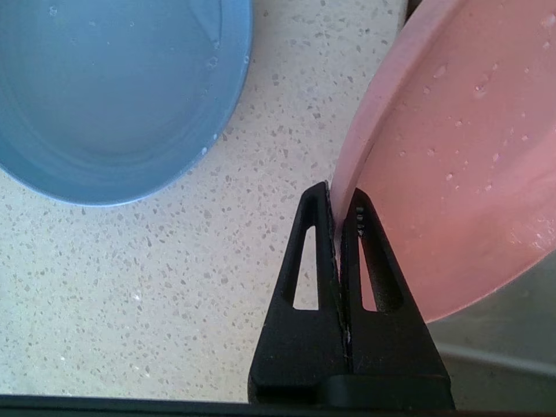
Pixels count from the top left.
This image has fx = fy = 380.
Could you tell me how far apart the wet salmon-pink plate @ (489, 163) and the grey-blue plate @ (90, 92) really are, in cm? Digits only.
23.4
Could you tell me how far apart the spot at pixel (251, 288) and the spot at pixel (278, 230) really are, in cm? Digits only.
4.3
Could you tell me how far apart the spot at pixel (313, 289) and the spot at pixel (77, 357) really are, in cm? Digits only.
18.3
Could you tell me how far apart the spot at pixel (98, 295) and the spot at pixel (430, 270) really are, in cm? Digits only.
22.0
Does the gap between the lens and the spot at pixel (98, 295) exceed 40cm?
no
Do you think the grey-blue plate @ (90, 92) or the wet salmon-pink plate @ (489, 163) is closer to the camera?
wet salmon-pink plate
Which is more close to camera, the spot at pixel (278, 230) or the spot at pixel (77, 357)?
spot at pixel (278, 230)
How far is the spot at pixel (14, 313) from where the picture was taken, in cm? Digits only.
28.4
